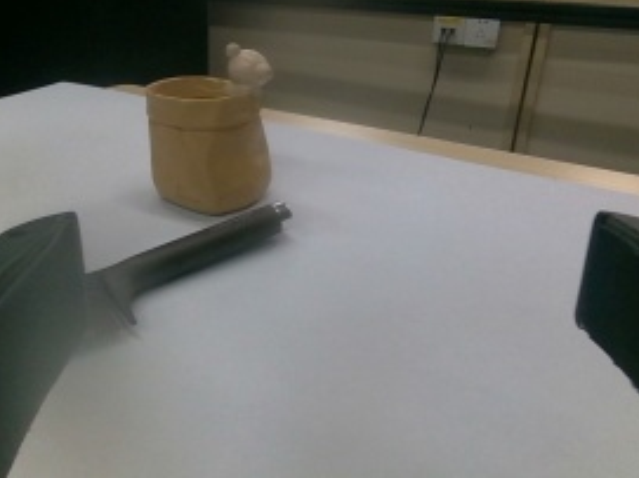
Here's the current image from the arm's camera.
the cup at (x=206, y=142) - width ... 7.6 cm
proximity winner the knife handle at (x=192, y=250) vs the cup at (x=206, y=142) ... The knife handle
